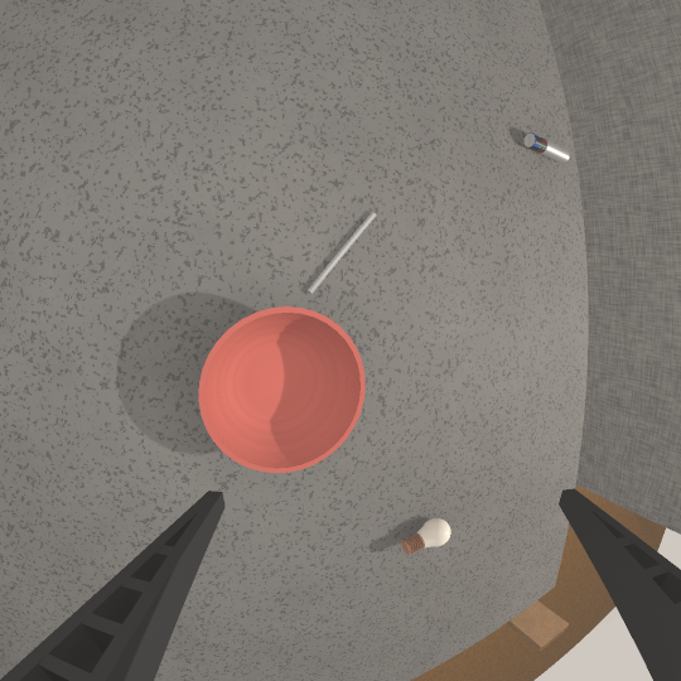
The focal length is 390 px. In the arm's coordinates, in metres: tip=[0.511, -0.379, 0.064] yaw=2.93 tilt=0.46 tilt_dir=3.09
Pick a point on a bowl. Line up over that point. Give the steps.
Bowl: at (281, 390)
Spot straight below the gripper: (279, 386)
Offset right in the picture ≈ 0.001 m
Offset up in the picture ≈ -0.003 m
Picture right, in the arm's axes = (cos(yaw), sin(yaw)) = (cos(2.93), sin(2.93)) = (-0.978, 0.210)
Picture up, in the arm's axes = (-sin(yaw), cos(yaw)) = (-0.210, -0.978)
Move = offset right · picture right + offset up · picture up = 0.001 · (-0.978, 0.210) + (-0.003) · (-0.210, -0.978) = (0.000, 0.003) m
Target = tip + move = (0.511, -0.379) + (0.000, 0.003) = (0.511, -0.376) m
Distance to move = √(0.000² + 0.003²) = 0.003 m
Lined up before moving (within 0.02 m)? 0.003 < 0.02, so yes
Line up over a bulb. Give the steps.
Bulb: at (428, 536)
Spot straight below the gripper: (279, 386)
Offset right in the picture ≈ 0.104 m
Offset up in the picture ≈ -0.133 m
Picture right, in the arm's axes = (cos(yaw), sin(yaw)) = (cos(2.93), sin(2.93)) = (-0.978, 0.210)
Picture up, in the arm's axes = (-sin(yaw), cos(yaw)) = (-0.210, -0.978)
Move = offset right · picture right + offset up · picture up = 0.104 · (-0.978, 0.210) + (-0.133) · (-0.210, -0.978) = (-0.074, 0.152) m
Target = tip + move = (0.511, -0.379) + (-0.074, 0.152) = (0.437, -0.227) m
Distance to move = √((-0.074)² + 0.152²) = 0.169 m
Lined up before moving (within 0.02 m)? 0.169 ≥ 0.02, so no
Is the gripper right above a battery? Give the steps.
Battery: at (546, 148)
Spot straight below the gripper: (279, 386)
Offset right in the picture ≈ 0.220 m
Offset up in the picture ≈ 0.181 m
Picture right, in the arm's axes = (cos(yaw), sin(yaw)) = (cos(2.93), sin(2.93)) = (-0.978, 0.210)
Picture up, in the arm's axes = (-sin(yaw), cos(yaw)) = (-0.210, -0.978)
Move = offset right · picture right + offset up · picture up = 0.220 · (-0.978, 0.210) + 0.181 · (-0.210, -0.978) = (-0.253, -0.131) m
Target = tip + move = (0.511, -0.379) + (-0.253, -0.131) = (0.258, -0.510) m
Distance to move = √((-0.253)² + (-0.131)²) = 0.285 m
Lined up (within 0.02 m)? 0.285 ≥ 0.02, so no
